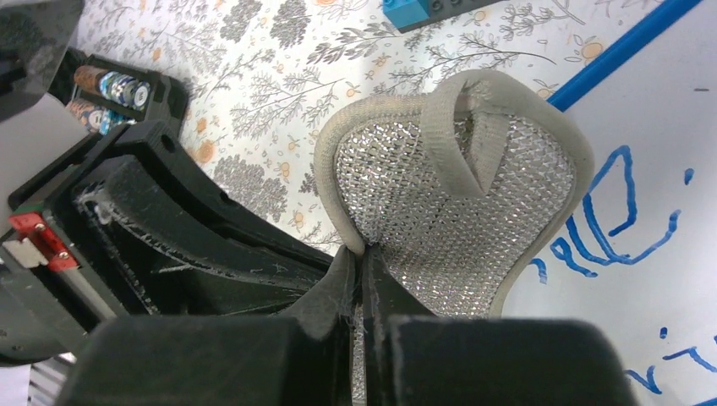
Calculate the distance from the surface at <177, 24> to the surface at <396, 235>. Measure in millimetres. approx. 561 millimeters
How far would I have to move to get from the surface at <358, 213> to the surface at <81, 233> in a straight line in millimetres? approx. 82 millimeters
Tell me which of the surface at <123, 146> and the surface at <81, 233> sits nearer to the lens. the surface at <81, 233>
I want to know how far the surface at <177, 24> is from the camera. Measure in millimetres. approx. 531 millimeters
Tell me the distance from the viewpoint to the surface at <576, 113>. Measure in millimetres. approx. 267 millimeters
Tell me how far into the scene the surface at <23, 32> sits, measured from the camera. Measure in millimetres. approx. 96 millimeters
